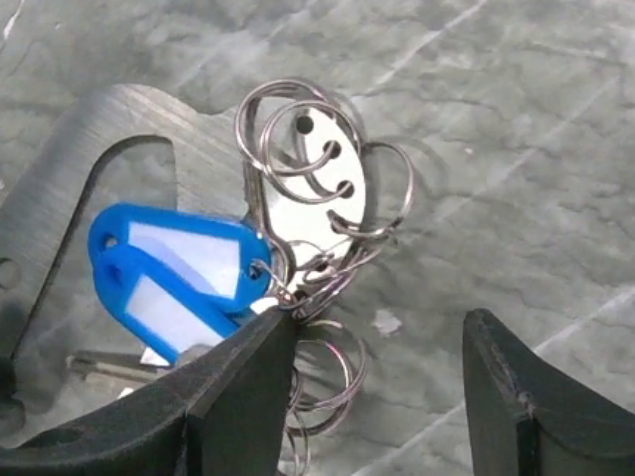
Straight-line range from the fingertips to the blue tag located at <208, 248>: 44 mm.
